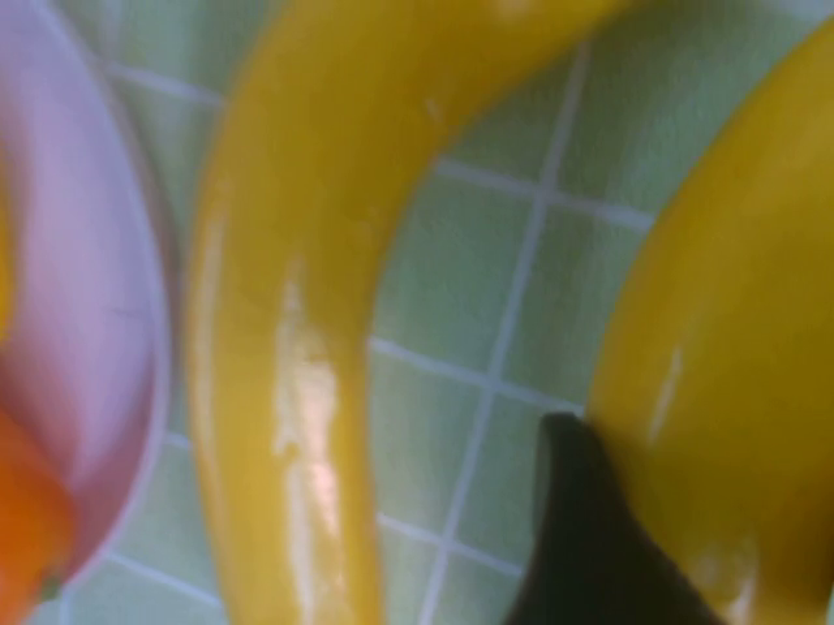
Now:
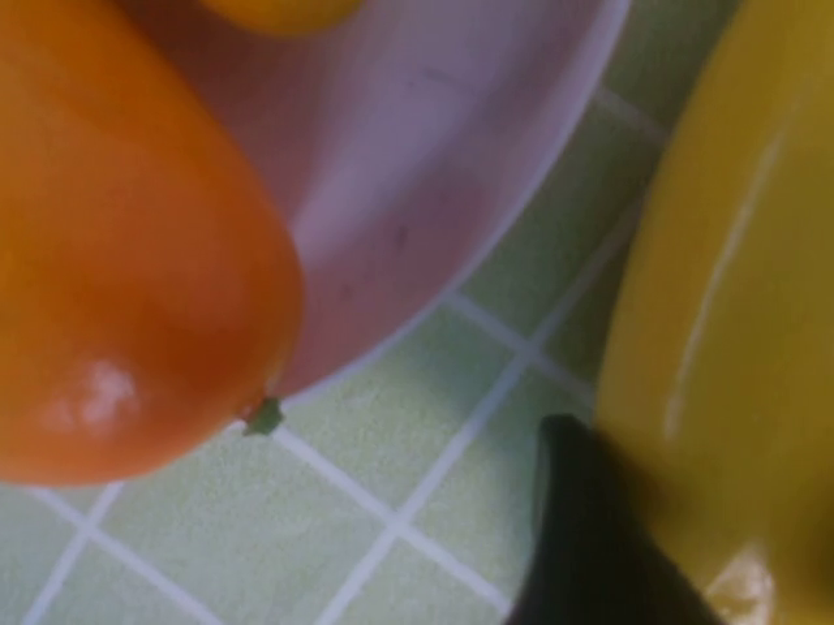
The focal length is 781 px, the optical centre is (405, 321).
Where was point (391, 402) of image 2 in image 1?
[167, 526]
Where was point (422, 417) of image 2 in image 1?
[190, 530]
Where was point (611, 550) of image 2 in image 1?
on the gripper
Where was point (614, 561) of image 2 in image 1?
on the gripper
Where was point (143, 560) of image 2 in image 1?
out of view
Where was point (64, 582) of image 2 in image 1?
out of view
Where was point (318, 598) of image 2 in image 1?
out of view
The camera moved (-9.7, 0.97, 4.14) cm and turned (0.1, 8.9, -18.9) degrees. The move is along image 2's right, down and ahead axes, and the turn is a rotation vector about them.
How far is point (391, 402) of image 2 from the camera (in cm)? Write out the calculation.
In image 1: (167, 526)
Lens distortion: small
With the camera's turn undone = (167, 526) rotated by (-0.1, -8.9, 18.9) degrees = (-31, 427)
Parallax in x = -31 - 391 = -422 px
Pixels from centre = -31 - 405 = -436 px
Depth = (focal length · move right - pixels from centre · move ahead) / parallax = (781 · (-9.7) - (-436) · 4.14) / (-422) = (-7575.7 - (-1805.04)) / (-422) = -5770.66 / (-422) = 13.7 cm
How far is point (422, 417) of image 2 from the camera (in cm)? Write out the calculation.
In image 1: (190, 530)
Lens distortion: small
With the camera's turn undone = (190, 530) rotated by (-0.1, -8.9, 18.9) degrees = (-7, 438)
Parallax in x = -7 - 422 = -429 px
Pixels from centre = -7 - 405 = -412 px
Depth = (focal length · move right - pixels from centre · move ahead) / parallax = (781 · (-9.7) - (-412) · 4.14) / (-429) = (-7575.7 - (-1705.68)) / (-429) = -5870.02 / (-429) = 13.7 cm
